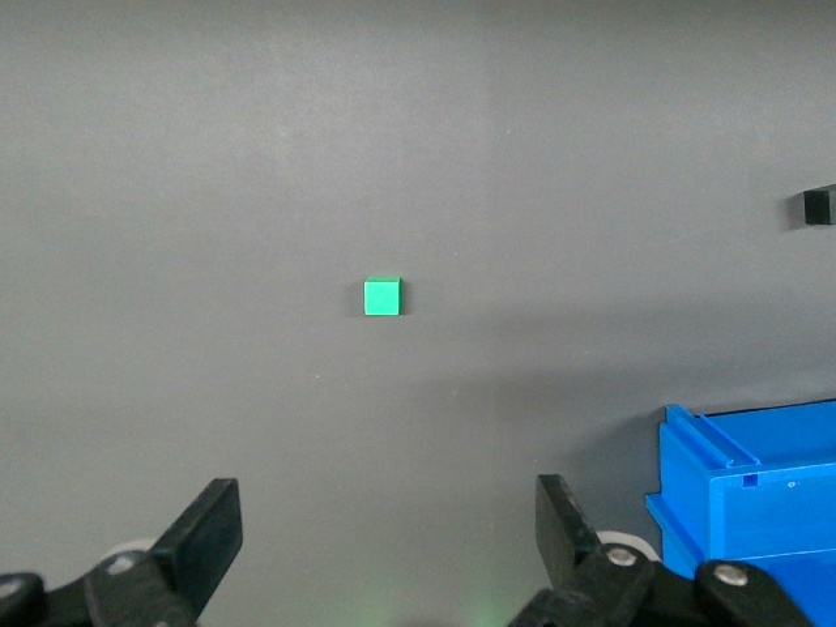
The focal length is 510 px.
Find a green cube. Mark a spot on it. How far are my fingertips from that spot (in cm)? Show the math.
Where the fingertips would meet: pixel (390, 510), depth ≈ 16.4 cm
Green cube: pixel (382, 288), depth ≈ 52.4 cm
Forward = object depth − fingertip depth = 52.4 − 16.4 = 36.0 cm
Right of the fingertips ≈ -3.1 cm
Down from the fingertips ≈ -9.4 cm
Total distance = √(forward² + right² + down²) = √(36.0² + (-3.1)² + (-9.4)²) = 37.3 cm
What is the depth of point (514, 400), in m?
0.588
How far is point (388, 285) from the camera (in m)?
0.523
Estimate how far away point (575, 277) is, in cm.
55.1
